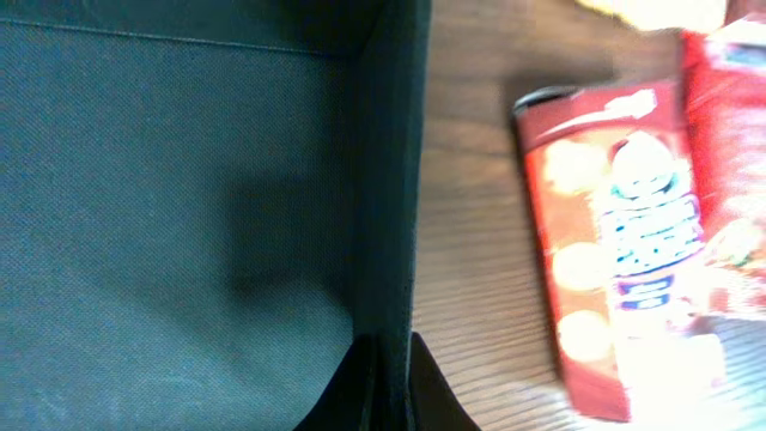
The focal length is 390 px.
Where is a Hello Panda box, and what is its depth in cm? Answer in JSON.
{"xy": [602, 133], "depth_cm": 15.8}
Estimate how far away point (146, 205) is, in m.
0.12
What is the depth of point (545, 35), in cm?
20.3
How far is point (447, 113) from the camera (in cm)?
18.0
